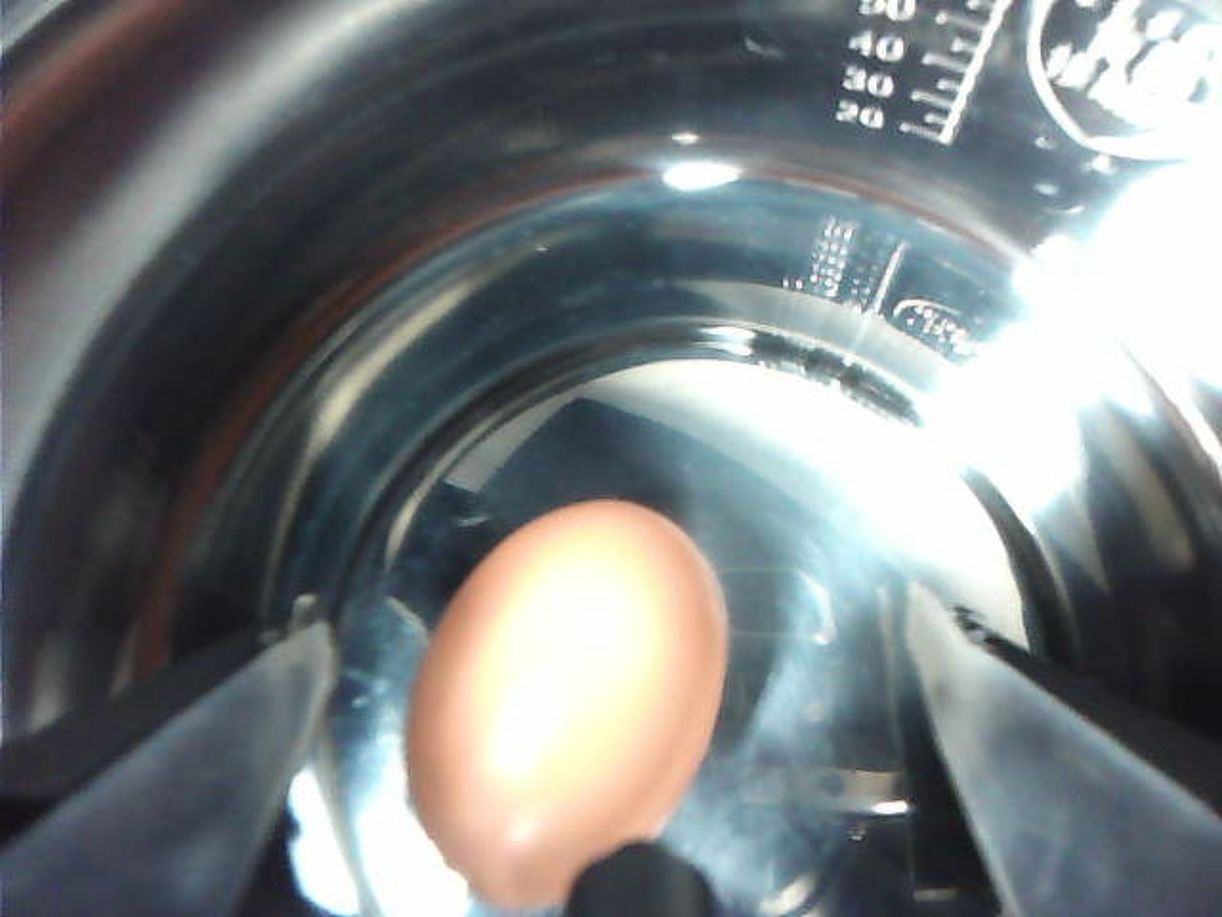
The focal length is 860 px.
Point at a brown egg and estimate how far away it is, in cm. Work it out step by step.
Position in the image: (568, 698)
Edges: (459, 874), (674, 524)
Size in pixels = √((674 - 459)² + (874 - 524)²) = 411 px
Real size ≈ 5.3 cm
Distance = focal length · real size / size in pixels = 860 · 5.3 / 411 = 11.1 cm
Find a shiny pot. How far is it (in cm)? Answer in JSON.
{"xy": [573, 249], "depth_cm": 14.2}
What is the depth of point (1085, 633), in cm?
14.2
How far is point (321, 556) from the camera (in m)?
0.152
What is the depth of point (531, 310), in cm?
15.1
